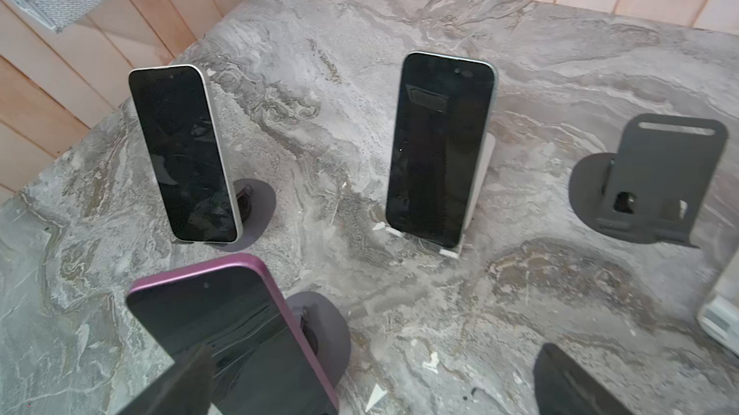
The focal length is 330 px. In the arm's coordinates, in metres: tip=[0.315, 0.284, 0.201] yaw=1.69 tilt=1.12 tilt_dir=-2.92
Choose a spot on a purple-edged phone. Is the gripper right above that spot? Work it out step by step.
Purple-edged phone: at (213, 304)
Where the gripper would land: (423, 407)
Error right in the image: about -0.088 m
Error up in the image: about 0.035 m
Image right, in the arm's axes = (cos(yaw), sin(yaw)) = (cos(1.69), sin(1.69)) = (-0.119, 0.993)
Image up, in the arm's axes = (-sin(yaw), cos(yaw)) = (-0.993, -0.119)
Move = error right * image right + error up * image up = -0.088 * (-0.119, 0.993) + 0.035 * (-0.993, -0.119) = (-0.024, -0.092) m
Goal = tip + move = (0.315, 0.284) + (-0.024, -0.092) = (0.291, 0.192) m
Length of the move = sqrt((-0.024)^2 + (-0.092)^2) = 0.095 m
Lined up (within 0.02 m)? 0.095 >= 0.02, so no
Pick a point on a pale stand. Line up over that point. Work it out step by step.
Pale stand: at (453, 254)
Where the gripper would land: (423, 407)
Error right in the image: about 0.037 m
Error up in the image: about 0.099 m
Image right, in the arm's axes = (cos(yaw), sin(yaw)) = (cos(1.69), sin(1.69)) = (-0.119, 0.993)
Image up, in the arm's axes = (-sin(yaw), cos(yaw)) = (-0.993, -0.119)
Move = error right * image right + error up * image up = 0.037 * (-0.119, 0.993) + 0.099 * (-0.993, -0.119) = (-0.103, 0.025) m
Goal = tip + move = (0.315, 0.284) + (-0.103, 0.025) = (0.212, 0.309) m
Length of the move = sqrt((-0.103)^2 + 0.025^2) = 0.106 m
Lined up to begin with (within 0.02 m)? 0.106 >= 0.02, so no
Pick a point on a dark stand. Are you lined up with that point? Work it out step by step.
Dark stand: at (636, 192)
Where the gripper would land: (423, 407)
Error right in the image: about 0.172 m
Error up in the image: about 0.116 m
Image right, in the arm's axes = (cos(yaw), sin(yaw)) = (cos(1.69), sin(1.69)) = (-0.119, 0.993)
Image up, in the arm's axes = (-sin(yaw), cos(yaw)) = (-0.993, -0.119)
Move = error right * image right + error up * image up = 0.172 * (-0.119, 0.993) + 0.116 * (-0.993, -0.119) = (-0.136, 0.157) m
Goal = tip + move = (0.315, 0.284) + (-0.136, 0.157) = (0.179, 0.441) m
Length of the move = sqrt((-0.136)^2 + 0.157^2) = 0.208 m
Lined up (within 0.02 m)? 0.208 >= 0.02, so no
